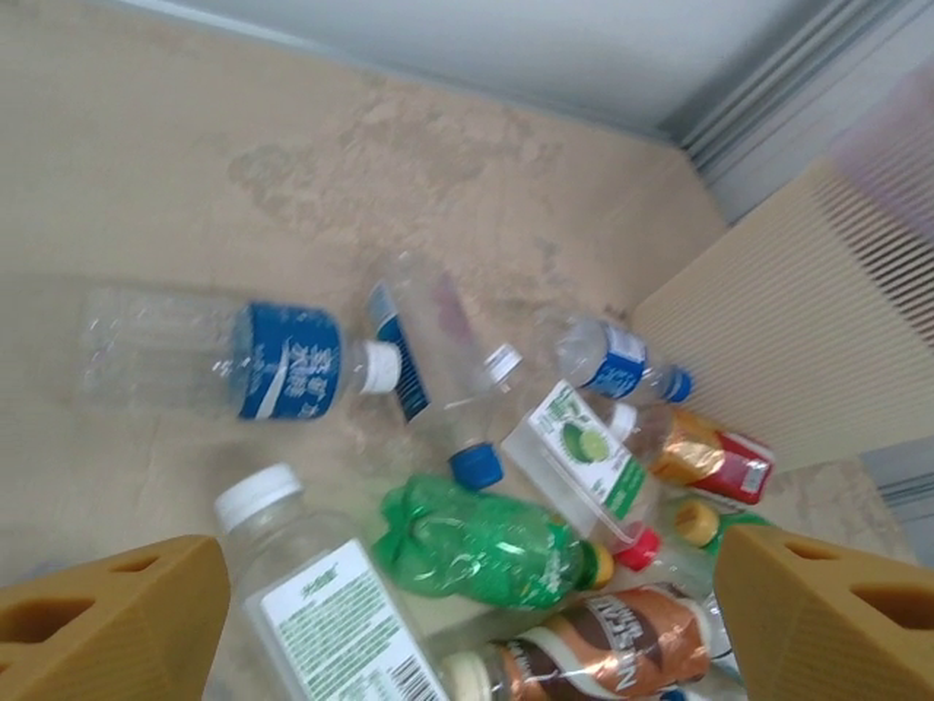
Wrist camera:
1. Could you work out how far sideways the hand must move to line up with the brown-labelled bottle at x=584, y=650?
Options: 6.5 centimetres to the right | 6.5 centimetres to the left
6.5 centimetres to the right
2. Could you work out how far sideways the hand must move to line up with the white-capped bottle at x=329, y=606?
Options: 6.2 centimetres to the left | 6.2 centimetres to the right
6.2 centimetres to the left
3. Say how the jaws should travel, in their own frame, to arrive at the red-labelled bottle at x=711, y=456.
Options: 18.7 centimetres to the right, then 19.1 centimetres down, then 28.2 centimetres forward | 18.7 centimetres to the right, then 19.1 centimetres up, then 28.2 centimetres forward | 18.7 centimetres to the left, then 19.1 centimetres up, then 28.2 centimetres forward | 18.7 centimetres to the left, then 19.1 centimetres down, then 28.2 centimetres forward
18.7 centimetres to the right, then 19.1 centimetres down, then 28.2 centimetres forward
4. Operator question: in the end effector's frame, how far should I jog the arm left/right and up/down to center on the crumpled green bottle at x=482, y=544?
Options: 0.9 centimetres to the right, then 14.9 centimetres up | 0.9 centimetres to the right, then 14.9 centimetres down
0.9 centimetres to the right, then 14.9 centimetres down
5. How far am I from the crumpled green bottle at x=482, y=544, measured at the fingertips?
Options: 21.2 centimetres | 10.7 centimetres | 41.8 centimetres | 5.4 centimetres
21.2 centimetres
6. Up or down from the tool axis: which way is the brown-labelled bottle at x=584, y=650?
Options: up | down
down
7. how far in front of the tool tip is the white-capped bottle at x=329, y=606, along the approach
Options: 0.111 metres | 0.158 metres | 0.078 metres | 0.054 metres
0.111 metres
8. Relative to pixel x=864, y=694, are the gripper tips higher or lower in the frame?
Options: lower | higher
higher
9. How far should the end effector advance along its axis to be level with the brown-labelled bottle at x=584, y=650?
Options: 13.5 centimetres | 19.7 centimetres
13.5 centimetres
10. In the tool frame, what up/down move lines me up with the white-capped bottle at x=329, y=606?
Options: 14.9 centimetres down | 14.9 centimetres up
14.9 centimetres down
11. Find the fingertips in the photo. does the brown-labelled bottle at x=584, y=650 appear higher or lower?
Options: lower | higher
lower
